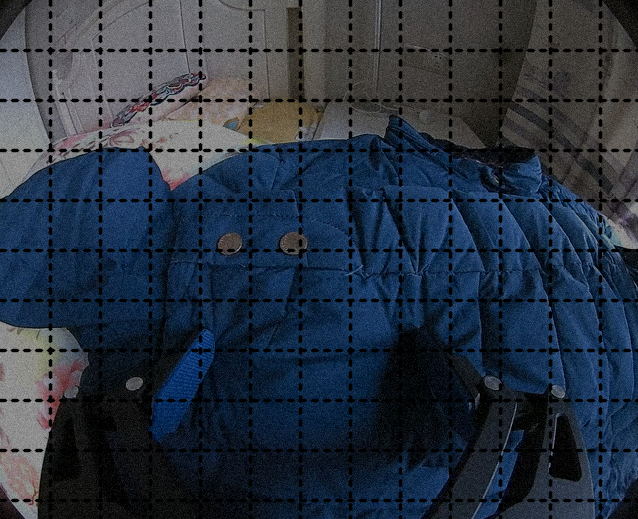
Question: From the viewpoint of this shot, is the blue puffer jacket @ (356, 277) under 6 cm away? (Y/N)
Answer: N

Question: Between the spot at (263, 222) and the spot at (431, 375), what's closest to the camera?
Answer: spot at (431, 375)

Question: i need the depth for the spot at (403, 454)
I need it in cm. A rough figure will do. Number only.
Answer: 8

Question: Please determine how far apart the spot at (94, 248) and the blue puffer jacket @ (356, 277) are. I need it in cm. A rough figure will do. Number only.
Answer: 15

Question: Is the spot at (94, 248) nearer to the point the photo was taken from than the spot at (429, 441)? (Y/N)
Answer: N

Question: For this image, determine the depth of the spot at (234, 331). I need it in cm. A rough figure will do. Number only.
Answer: 10

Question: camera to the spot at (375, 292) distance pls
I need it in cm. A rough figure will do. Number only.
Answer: 11

